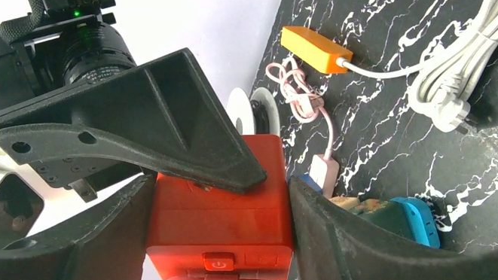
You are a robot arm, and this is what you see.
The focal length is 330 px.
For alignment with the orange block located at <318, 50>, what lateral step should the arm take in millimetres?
right: 146
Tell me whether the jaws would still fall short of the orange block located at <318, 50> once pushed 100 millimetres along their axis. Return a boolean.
True
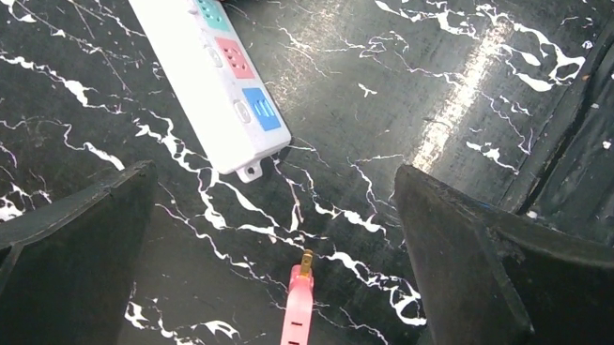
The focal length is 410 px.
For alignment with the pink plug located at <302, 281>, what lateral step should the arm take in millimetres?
right: 18
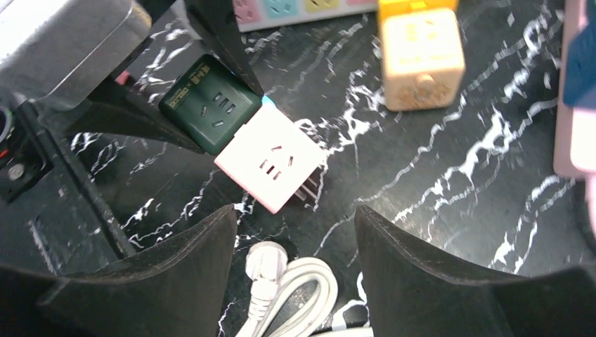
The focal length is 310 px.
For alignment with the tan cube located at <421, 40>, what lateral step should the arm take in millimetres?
right: 97
